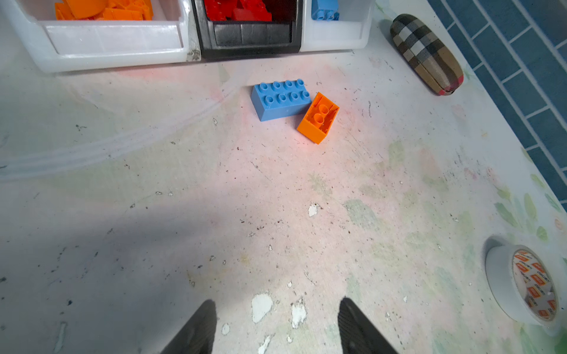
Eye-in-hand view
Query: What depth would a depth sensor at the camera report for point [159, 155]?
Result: 7.1 in
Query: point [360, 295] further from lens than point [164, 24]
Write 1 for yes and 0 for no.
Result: 1
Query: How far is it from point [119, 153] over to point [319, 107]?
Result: 8.1 in
